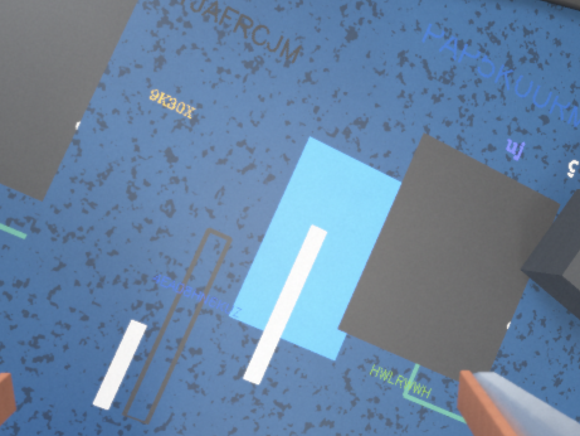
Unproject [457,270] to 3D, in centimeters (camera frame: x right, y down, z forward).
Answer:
(5.9, 1.8, 16.8)

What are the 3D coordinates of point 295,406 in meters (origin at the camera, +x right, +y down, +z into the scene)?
(0.002, 0.063, 0.158)

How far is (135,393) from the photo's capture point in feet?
0.491

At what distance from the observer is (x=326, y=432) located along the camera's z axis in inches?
6.27

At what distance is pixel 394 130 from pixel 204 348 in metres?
0.097

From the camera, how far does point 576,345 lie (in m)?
0.175

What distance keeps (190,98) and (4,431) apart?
0.117 meters

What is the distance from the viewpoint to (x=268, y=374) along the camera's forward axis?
157mm

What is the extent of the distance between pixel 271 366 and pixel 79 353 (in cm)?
6.0

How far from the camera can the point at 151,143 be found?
0.499 ft

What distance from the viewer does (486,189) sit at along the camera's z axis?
0.557 ft

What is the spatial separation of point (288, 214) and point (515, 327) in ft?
0.302

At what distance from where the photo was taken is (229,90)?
156 millimetres

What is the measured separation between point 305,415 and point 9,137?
128mm

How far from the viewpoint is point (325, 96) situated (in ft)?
0.529

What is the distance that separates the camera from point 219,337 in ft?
0.506

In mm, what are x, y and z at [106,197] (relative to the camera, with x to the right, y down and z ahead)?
(-57, -6, 150)

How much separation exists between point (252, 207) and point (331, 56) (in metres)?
0.057
